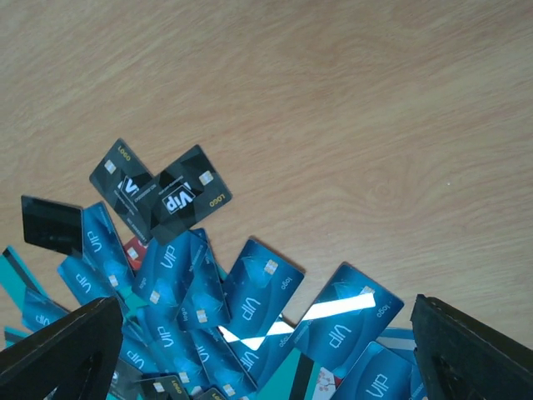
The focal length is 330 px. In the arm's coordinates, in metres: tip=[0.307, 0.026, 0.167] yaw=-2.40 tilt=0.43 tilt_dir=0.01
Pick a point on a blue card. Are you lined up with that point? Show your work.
Blue card: at (352, 310)
Spot straight below the gripper: (335, 209)
Offset right in the picture ≈ 0.017 m
Offset up in the picture ≈ -0.078 m
Picture right, in the arm's axes = (cos(yaw), sin(yaw)) = (cos(-2.40), sin(-2.40)) = (-0.737, -0.675)
Picture up, in the arm's axes = (-sin(yaw), cos(yaw)) = (0.675, -0.737)
Move = offset right · picture right + offset up · picture up = 0.017 · (-0.737, -0.675) + (-0.078) · (0.675, -0.737) = (-0.065, 0.046) m
Target = tip + move = (0.307, 0.026) + (-0.065, 0.046) = (0.242, 0.072) m
Distance to move = √((-0.065)² + 0.046²) = 0.080 m
Lined up (within 0.02 m)? 0.080 ≥ 0.02, so no
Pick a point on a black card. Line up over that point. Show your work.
Black card: at (51, 222)
Spot straight below the gripper: (335, 209)
Offset right in the picture ≈ -0.287 m
Offset up in the picture ≈ -0.033 m
Picture right, in the arm's axes = (cos(yaw), sin(yaw)) = (cos(-2.40), sin(-2.40)) = (-0.737, -0.675)
Picture up, in the arm's axes = (-sin(yaw), cos(yaw)) = (0.675, -0.737)
Move = offset right · picture right + offset up · picture up = -0.287 · (-0.737, -0.675) + (-0.033) · (0.675, -0.737) = (0.189, 0.218) m
Target = tip + move = (0.307, 0.026) + (0.189, 0.218) = (0.496, 0.244) m
Distance to move = √(0.189² + 0.218²) = 0.289 m
Lined up before moving (within 0.02 m)? 0.289 ≥ 0.02, so no
